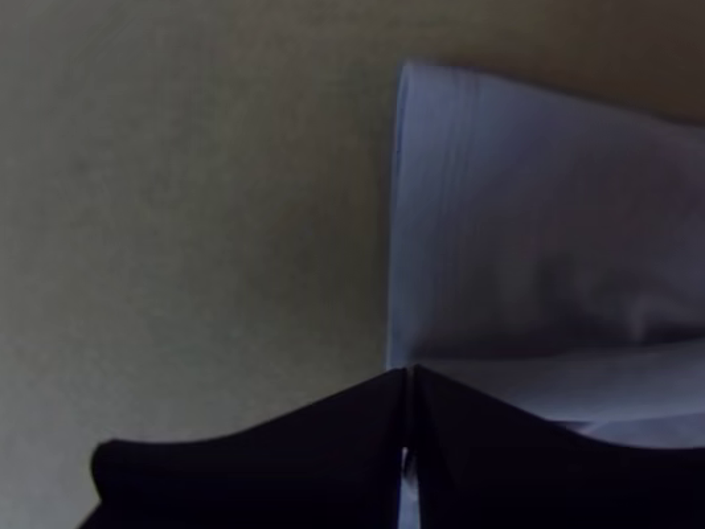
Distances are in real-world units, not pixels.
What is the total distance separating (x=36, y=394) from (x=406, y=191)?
155 mm

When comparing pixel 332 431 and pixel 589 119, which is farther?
pixel 589 119

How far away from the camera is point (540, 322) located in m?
0.128

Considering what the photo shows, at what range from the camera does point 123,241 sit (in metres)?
0.147

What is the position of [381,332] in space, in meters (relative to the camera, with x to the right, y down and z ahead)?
(0.008, 0.020, 0.133)

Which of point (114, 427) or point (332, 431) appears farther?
point (114, 427)

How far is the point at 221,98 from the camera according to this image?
0.520 ft

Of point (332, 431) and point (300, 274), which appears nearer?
point (332, 431)

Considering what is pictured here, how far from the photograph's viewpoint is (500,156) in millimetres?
139

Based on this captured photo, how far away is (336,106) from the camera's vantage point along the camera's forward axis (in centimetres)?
15.4

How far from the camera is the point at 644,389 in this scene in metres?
0.117

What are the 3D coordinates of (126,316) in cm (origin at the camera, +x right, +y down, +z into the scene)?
(-7.7, 1.7, 14.1)

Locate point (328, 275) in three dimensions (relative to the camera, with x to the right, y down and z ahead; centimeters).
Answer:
(-0.7, 0.3, 13.9)

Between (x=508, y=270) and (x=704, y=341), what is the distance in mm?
77

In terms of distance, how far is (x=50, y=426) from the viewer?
0.135 metres

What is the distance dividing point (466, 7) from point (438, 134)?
0.231 feet

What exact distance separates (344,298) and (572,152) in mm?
89

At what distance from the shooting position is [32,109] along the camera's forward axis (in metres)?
0.170

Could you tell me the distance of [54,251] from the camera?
0.490ft

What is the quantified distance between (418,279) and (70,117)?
0.533ft

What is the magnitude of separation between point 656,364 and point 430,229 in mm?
85
